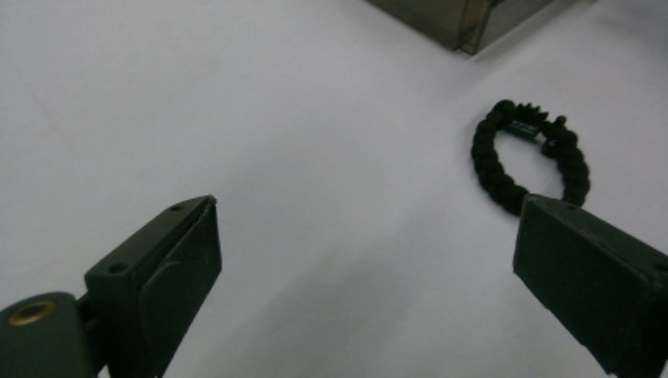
**Can you tell how far the point at 252,76 is from the camera? Tell me briefly.**
Roughly 20.1 cm from the viewpoint.

**How far are the point at 649,192 and the point at 386,200 from each other? Tell me briefly.**
~11.6 cm

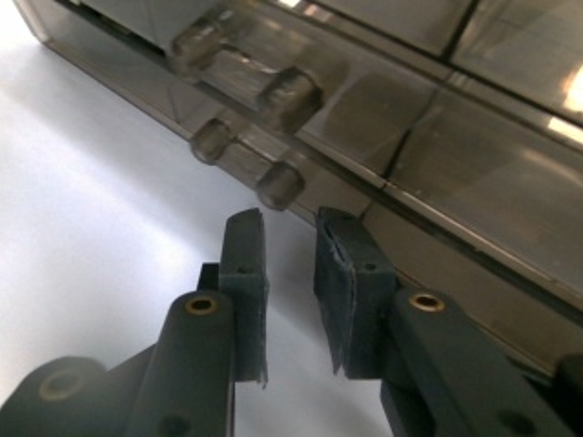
**Can you tell how far the point at 126,192 is from the camera? Tell me briefly.**
Roughly 12.8 cm from the viewpoint.

**How far are the point at 126,192 and the point at 523,261 from each other? Tell me briefly.**
~11.2 cm

